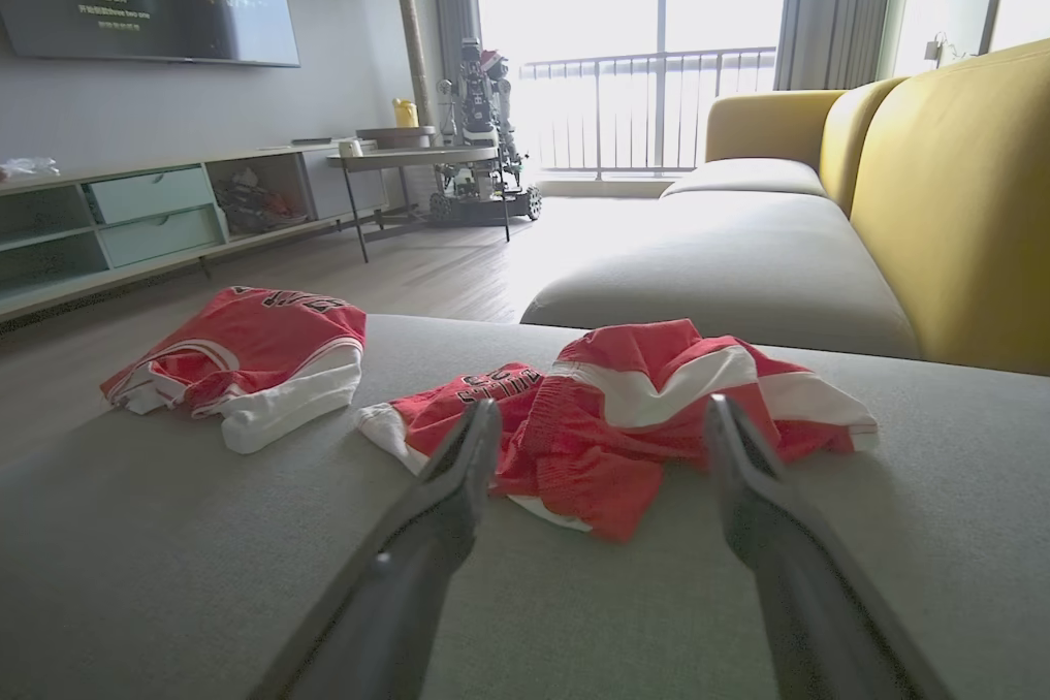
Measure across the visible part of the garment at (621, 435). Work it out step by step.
Real size ~ 10.8 cm
Opposite edges: (587, 335), (646, 508)
Size in the image = sqrt((646 - 587)**2 + (508 - 335)**2) = 183 px
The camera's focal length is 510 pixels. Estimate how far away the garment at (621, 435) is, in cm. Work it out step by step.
Depth = focal length * real size / size in the image = 510 * 10.8 / 183 = 30.1 cm
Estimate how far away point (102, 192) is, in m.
1.68
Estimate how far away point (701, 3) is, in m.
3.49
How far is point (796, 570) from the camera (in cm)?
7.0
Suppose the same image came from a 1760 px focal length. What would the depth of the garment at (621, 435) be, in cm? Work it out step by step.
Depth = focal length * real size / size in the image = 1760 * 10.8 / 183 = 103.9 cm
